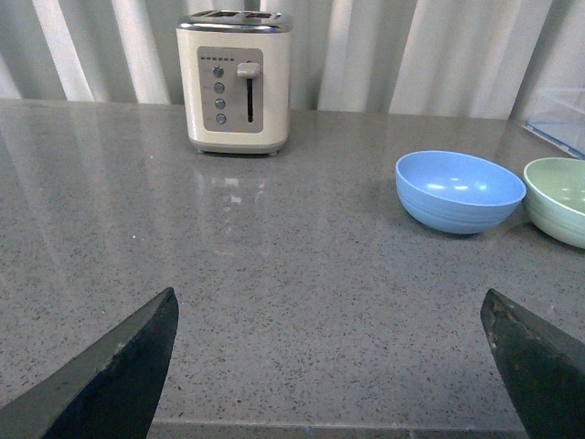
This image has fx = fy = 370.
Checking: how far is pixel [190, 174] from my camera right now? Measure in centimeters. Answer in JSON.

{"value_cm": 50.2}

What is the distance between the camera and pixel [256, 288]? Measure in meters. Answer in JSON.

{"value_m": 0.314}

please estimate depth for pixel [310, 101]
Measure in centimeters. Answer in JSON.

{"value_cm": 80.6}

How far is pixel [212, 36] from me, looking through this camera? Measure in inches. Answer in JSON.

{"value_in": 17.5}

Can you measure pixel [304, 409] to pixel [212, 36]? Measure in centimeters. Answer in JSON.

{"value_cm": 42.4}

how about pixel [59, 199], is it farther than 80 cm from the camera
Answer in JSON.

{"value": false}

